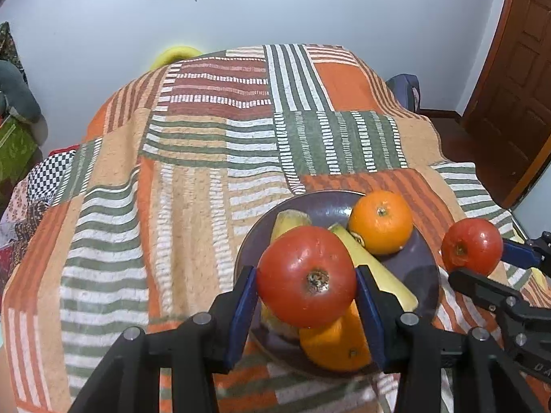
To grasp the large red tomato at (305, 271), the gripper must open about 4.4 centimeters.
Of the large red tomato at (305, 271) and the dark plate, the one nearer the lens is the large red tomato.
